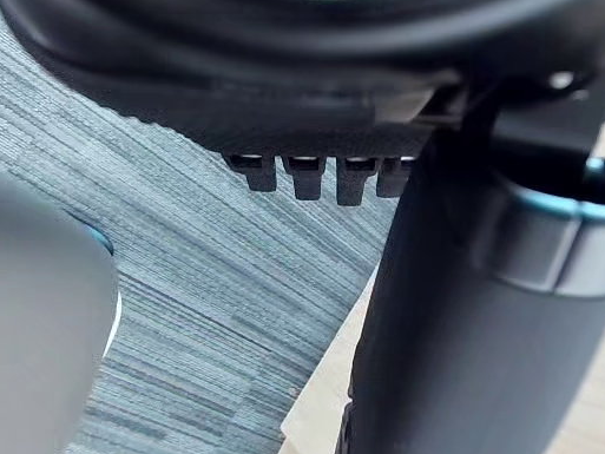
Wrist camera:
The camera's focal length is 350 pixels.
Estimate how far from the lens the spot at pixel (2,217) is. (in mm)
140 mm.
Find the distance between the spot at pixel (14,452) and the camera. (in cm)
12.9 cm.
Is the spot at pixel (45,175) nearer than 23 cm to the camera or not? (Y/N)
N.
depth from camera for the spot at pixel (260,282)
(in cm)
64.2 cm.
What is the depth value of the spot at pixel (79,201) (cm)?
53.6 cm.
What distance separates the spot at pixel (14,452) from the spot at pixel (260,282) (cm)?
51.3 cm.
